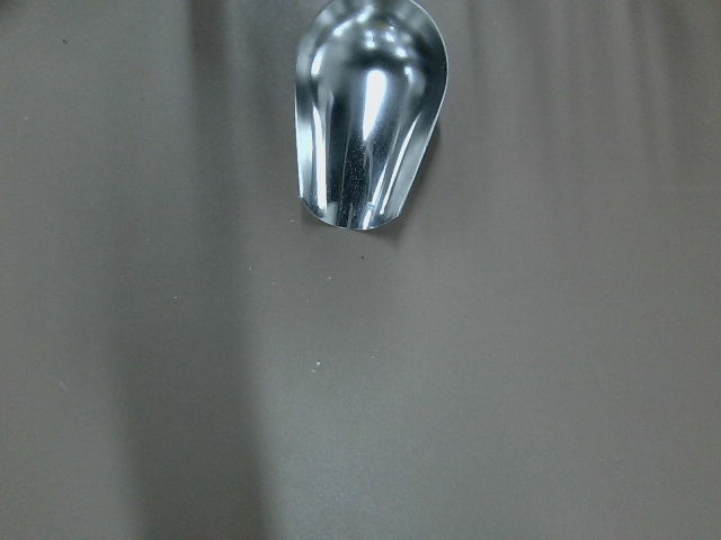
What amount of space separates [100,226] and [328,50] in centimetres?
19.4

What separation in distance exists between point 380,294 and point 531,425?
5.65 inches

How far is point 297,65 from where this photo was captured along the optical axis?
1.128 ft

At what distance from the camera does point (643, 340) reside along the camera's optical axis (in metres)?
0.38

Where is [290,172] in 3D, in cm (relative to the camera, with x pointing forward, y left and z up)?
(36.5, 5.0, 6.7)

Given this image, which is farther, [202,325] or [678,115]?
[678,115]

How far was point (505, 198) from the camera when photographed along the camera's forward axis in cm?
37.4

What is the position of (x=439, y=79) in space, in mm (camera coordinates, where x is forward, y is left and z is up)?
(333, -50, 121)

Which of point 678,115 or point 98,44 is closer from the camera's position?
point 98,44

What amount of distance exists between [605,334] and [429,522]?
18.4cm

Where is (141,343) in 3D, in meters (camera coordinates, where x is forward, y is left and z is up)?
(0.356, 0.150, -0.052)

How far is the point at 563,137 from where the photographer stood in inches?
14.86

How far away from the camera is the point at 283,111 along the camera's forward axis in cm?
36.5

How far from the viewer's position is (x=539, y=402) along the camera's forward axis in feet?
1.22

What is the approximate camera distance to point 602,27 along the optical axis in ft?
1.25

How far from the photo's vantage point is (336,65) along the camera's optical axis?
339 millimetres

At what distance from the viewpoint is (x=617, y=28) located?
0.38m

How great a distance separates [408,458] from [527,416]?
0.09 meters

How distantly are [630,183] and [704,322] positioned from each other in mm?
116

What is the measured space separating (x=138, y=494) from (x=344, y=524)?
14.2 cm
